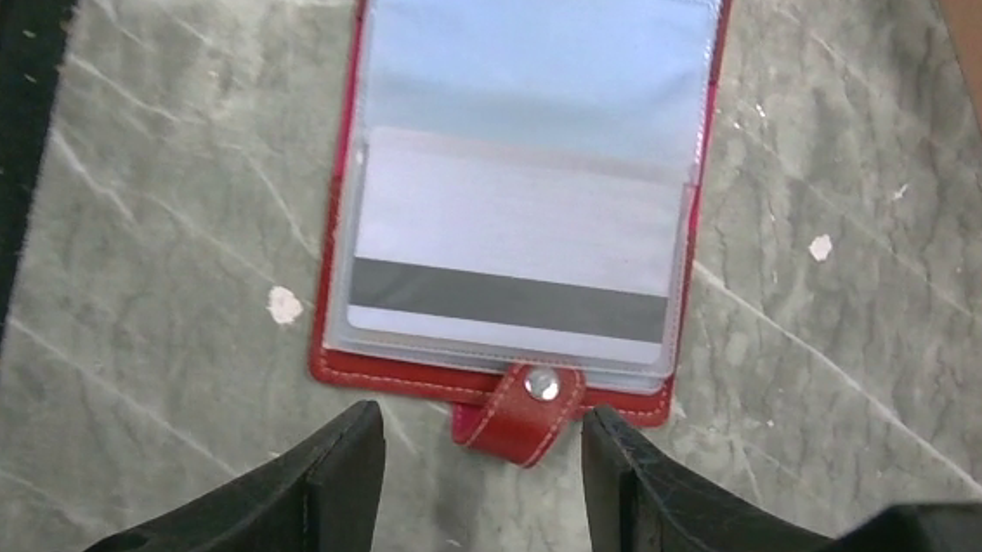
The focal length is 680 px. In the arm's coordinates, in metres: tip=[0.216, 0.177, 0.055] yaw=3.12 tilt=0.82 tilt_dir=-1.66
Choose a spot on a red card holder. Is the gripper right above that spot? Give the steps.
Red card holder: at (507, 420)
Going straight down, the gripper lands at: (485, 385)
Offset right in the image ≈ 0.005 m
Offset up in the image ≈ -0.008 m
Image right, in the arm's axes = (cos(yaw), sin(yaw)) = (cos(3.12), sin(3.12)) = (-1.000, 0.022)
Image up, in the arm's axes = (-sin(yaw), cos(yaw)) = (-0.022, -1.000)
Move = offset right × image right + offset up × image up = 0.005 × (-1.000, 0.022) + (-0.008) × (-0.022, -1.000) = (-0.005, 0.008) m
Target = tip + move = (0.216, 0.177) + (-0.005, 0.008) = (0.211, 0.185) m
Distance to move = √((-0.005)² + 0.008²) = 0.009 m
Lined up (within 0.02 m)? 0.009 < 0.02, so yes
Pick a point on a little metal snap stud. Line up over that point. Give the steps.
Little metal snap stud: at (542, 382)
Going straight down, the gripper lands at: (485, 385)
Offset right in the image ≈ 0.015 m
Offset up in the image ≈ 0.002 m
Image right, in the arm's axes = (cos(yaw), sin(yaw)) = (cos(3.12), sin(3.12)) = (-1.000, 0.022)
Image up, in the arm's axes = (-sin(yaw), cos(yaw)) = (-0.022, -1.000)
Move = offset right × image right + offset up × image up = 0.015 × (-1.000, 0.022) + 0.002 × (-0.022, -1.000) = (-0.015, -0.002) m
Target = tip + move = (0.216, 0.177) + (-0.015, -0.002) = (0.201, 0.175) m
Distance to move = √((-0.015)² + (-0.002)²) = 0.015 m
Lined up before moving (within 0.02 m)? 0.015 < 0.02, so yes
